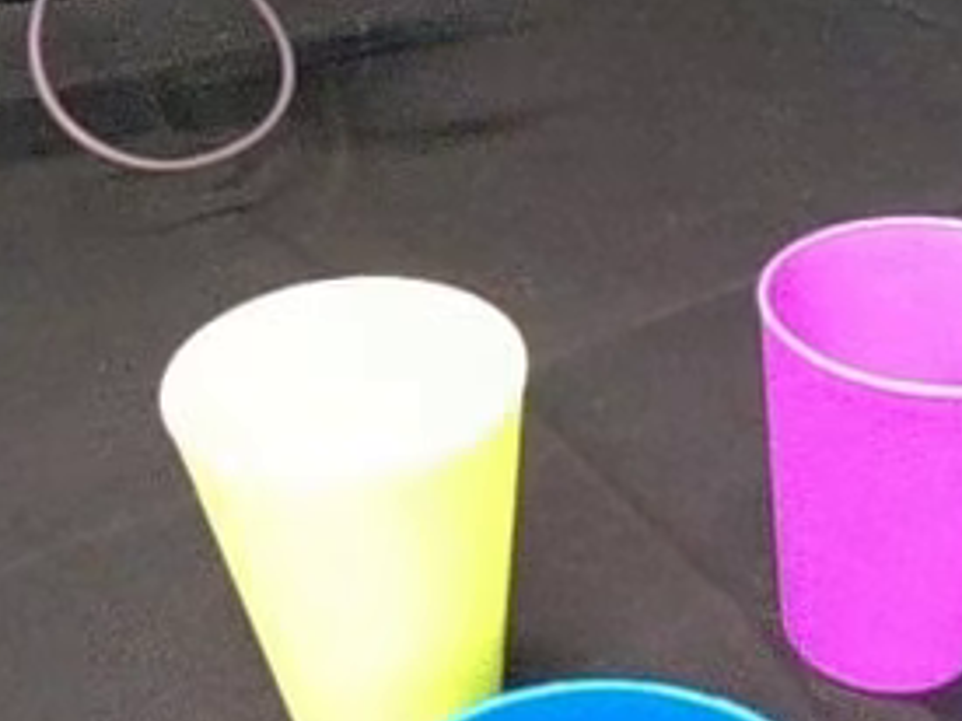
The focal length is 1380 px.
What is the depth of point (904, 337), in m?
0.29
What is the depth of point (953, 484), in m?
0.24
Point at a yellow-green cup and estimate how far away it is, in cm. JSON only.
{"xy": [341, 414], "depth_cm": 26.5}
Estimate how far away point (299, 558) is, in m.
0.23
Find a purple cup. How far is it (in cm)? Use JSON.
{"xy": [932, 344], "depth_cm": 29.0}
